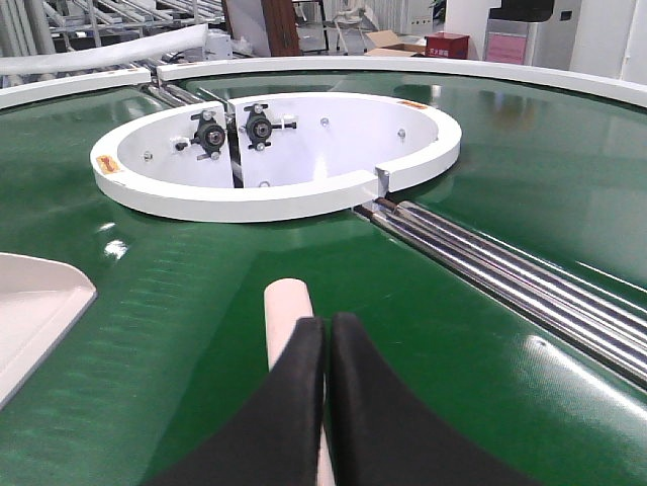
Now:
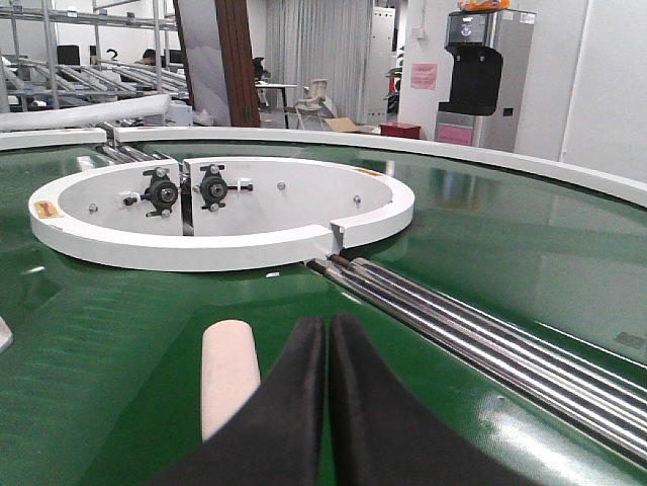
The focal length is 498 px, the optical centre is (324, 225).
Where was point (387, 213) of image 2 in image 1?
[432, 153]
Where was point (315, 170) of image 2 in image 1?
[359, 104]
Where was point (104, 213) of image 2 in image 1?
[158, 159]
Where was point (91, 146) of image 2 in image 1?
[137, 86]
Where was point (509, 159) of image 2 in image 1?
[562, 78]
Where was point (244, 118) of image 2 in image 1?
[283, 45]
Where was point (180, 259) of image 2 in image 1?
[235, 211]
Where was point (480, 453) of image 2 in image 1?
on the gripper
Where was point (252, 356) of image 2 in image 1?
[309, 313]
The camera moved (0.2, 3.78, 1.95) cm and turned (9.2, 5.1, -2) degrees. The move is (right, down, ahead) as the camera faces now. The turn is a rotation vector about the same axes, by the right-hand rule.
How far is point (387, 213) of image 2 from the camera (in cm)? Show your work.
Match in image 1: (432, 153)
Lens distortion: small
Corrected for the turn = (432, 153) rotated by (-9.2, -5.1, 2) degrees = (386, 237)
Disparity in y = 237 − 213 = 24 px
Pixels from centre = 237 − 225 = 12 px
Depth = (focal length × move down − pixels from centre × move ahead) / disparity = (498 × 3.78 − 12 × 1.95) / 24 = (1882.44 − 23.4) / 24 = 1859.04 / 24 = 77.5 cm
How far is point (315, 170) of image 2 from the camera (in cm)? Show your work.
Match in image 1: (359, 104)
Lens distortion: small
Corrected for the turn = (359, 104) rotated by (-9.2, -5.1, 2) degrees = (317, 187)
Disparity in y = 187 − 170 = 17 px
Pixels from centre = 187 − 225 = -38 px
Depth = (focal length × move down − pixels from centre × move ahead) / disparity = (498 × 3.78 − (-38) × 1.95) / 17 = (1882.44 − (-74.1)) / 17 = 1956.54 / 17 = 115.1 cm
